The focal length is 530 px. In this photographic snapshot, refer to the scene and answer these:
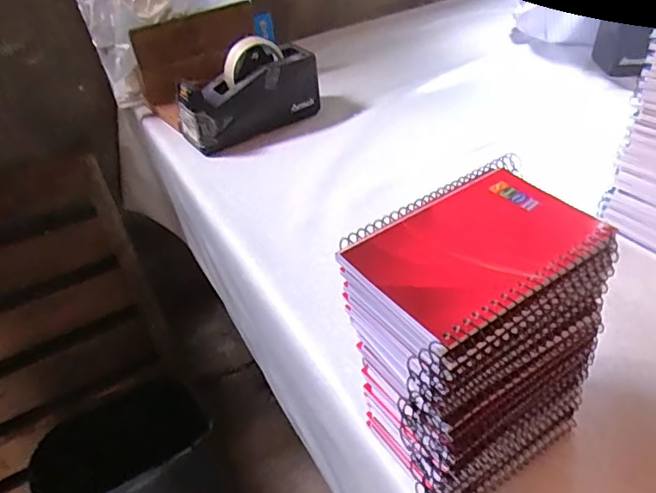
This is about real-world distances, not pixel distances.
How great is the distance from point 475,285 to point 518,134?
0.532m

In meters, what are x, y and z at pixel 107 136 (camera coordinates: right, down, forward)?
(-0.467, -0.232, 1.116)

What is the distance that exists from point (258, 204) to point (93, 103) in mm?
641

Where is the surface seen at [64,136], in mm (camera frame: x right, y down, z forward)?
(-525, -219, 1056)

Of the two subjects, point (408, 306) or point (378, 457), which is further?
point (378, 457)

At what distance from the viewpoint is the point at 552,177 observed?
62.8 centimetres

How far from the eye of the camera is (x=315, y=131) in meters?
0.766

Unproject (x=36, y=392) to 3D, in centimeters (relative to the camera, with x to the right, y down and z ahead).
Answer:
(-56.9, 28.5, 103.2)

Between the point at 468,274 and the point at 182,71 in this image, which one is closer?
the point at 468,274

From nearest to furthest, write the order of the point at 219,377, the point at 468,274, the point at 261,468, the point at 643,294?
the point at 468,274
the point at 643,294
the point at 261,468
the point at 219,377

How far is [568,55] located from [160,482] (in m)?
0.976

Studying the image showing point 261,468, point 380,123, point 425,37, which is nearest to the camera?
point 380,123

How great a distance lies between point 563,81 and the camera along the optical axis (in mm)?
822

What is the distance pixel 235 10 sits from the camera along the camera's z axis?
2.855 ft

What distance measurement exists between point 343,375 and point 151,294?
0.772 meters

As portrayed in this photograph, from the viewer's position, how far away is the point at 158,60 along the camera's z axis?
2.691 feet

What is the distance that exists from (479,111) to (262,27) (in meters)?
0.399

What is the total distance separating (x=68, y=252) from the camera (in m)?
0.961

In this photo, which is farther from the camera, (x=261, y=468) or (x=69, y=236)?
(x=261, y=468)

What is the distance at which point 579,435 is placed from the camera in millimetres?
380

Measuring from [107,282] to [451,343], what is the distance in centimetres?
93.5

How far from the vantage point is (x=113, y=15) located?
2.542ft

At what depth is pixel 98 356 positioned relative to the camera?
3.544ft
